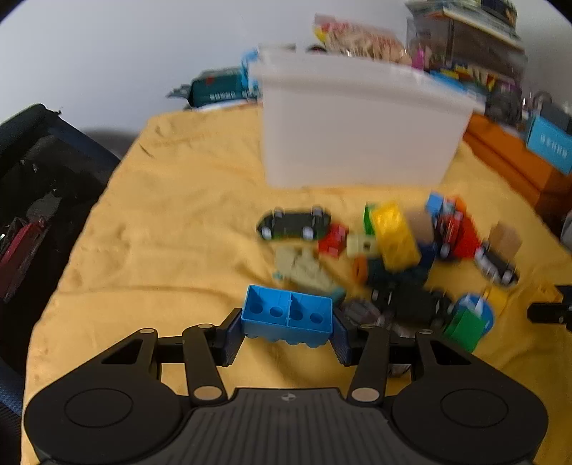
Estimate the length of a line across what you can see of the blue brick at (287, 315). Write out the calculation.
Real span ≈ 2.6 cm
Edges: (283, 340), (292, 291)
Apparent span = sqrt((292 - 283)^2 + (340 - 291)^2) = 50 px
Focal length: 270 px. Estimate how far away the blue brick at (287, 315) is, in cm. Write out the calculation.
Distance = focal length * real span / apparent span = 270 * 2.6 / 50 = 14.0 cm
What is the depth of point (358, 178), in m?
0.29
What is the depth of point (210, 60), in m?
0.61
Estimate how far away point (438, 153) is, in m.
0.27
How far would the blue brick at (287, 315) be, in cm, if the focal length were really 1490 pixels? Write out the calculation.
Distance = focal length * real span / apparent span = 1490 * 2.6 / 50 = 77.5 cm
